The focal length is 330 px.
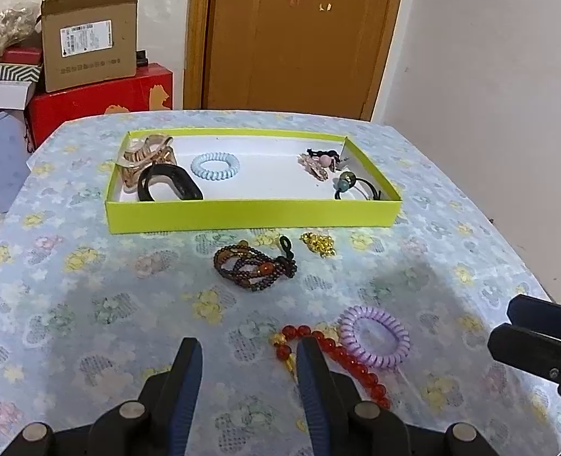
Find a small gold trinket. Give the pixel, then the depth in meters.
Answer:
(319, 244), 0.290 meters

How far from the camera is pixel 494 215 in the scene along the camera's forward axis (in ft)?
3.847

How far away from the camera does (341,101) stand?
1369 millimetres

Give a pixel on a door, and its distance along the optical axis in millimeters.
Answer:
[307, 7], 994 millimeters

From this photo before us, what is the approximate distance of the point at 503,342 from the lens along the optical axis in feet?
0.406

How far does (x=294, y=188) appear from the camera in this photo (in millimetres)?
355

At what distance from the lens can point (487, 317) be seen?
0.850ft

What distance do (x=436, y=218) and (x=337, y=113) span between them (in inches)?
44.82

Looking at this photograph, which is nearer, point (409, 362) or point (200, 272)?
point (409, 362)

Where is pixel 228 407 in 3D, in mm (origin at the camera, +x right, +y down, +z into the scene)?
(-28, 101, 167)

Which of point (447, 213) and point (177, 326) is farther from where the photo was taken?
point (447, 213)

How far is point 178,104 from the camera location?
1021 millimetres

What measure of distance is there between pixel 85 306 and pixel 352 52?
1368 millimetres

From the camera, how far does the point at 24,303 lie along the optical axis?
186 mm

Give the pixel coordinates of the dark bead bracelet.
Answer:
(255, 262)

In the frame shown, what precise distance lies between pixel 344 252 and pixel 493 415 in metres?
0.188

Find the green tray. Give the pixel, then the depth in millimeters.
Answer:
(253,219), 286 millimeters

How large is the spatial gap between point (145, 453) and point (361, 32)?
147.0cm

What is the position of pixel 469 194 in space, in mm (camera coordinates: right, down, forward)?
(805, -159, 1254)

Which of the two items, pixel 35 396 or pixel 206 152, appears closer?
pixel 35 396

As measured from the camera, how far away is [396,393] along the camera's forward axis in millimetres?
190
